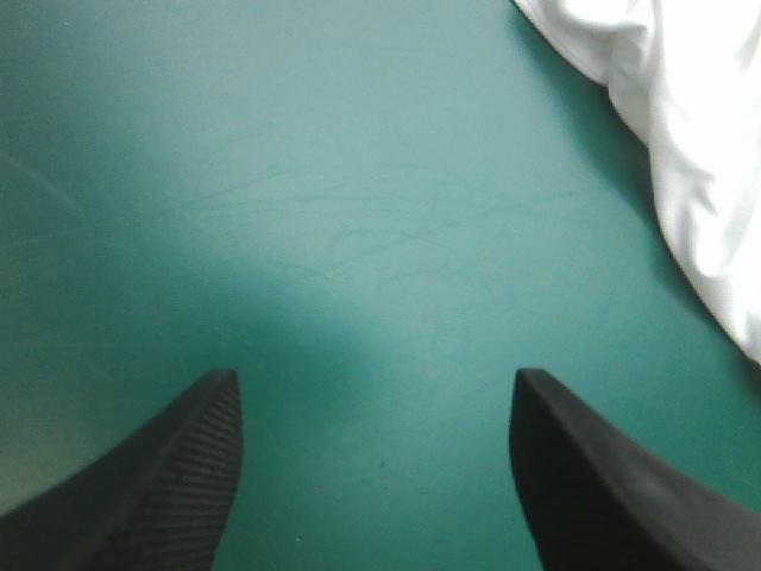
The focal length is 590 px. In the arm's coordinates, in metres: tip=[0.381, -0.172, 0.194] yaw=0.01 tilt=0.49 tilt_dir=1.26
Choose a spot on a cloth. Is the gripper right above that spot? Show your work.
Cloth: pixel (678, 62)
Going straight down, the gripper lands at: (332, 364)
Error right in the image ≈ 0.144 m
Error up in the image ≈ 0.120 m
Image right, in the arm's axes = (cos(yaw), sin(yaw)) = (cos(0.01), sin(0.01)) = (1.000, 0.010)
Image up, in the arm's axes = (-sin(yaw), cos(yaw)) = (-0.010, 1.000)
Move = error right * image right + error up * image up = 0.144 * (1.000, 0.010) + 0.120 * (-0.010, 1.000) = (0.143, 0.121) m
Target = tip + move = (0.381, -0.172) + (0.143, 0.121) = (0.524, -0.051) m
Length of the move = sqrt(0.143^2 + 0.121^2) = 0.187 m
Lined up (within 0.02 m)? 0.187 >= 0.02, so no
